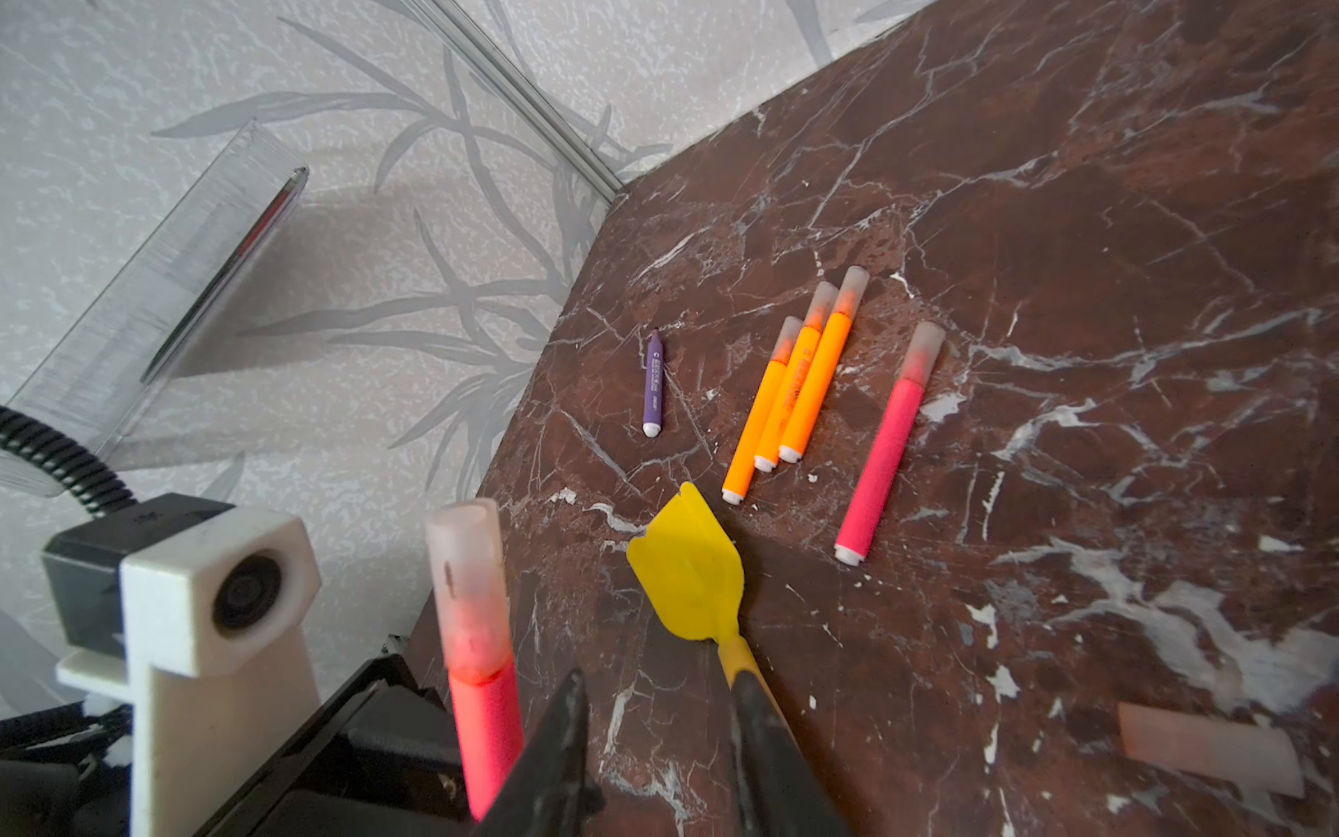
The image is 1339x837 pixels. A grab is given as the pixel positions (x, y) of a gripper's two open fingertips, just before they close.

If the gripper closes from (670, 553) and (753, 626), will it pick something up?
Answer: No

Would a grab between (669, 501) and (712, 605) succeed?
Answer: No

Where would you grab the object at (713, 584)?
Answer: [[661, 631], [755, 536]]

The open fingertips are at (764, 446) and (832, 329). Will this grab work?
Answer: No

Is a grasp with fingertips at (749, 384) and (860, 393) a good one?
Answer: Yes

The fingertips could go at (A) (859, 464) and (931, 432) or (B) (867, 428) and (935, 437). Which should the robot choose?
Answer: B

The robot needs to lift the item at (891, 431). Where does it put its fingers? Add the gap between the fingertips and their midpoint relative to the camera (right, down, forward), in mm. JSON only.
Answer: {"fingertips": [[865, 438], [929, 450]], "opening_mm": 34, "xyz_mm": [133, 11, 258]}

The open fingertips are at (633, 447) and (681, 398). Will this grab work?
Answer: Yes

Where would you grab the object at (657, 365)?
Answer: [[637, 406], [682, 384]]

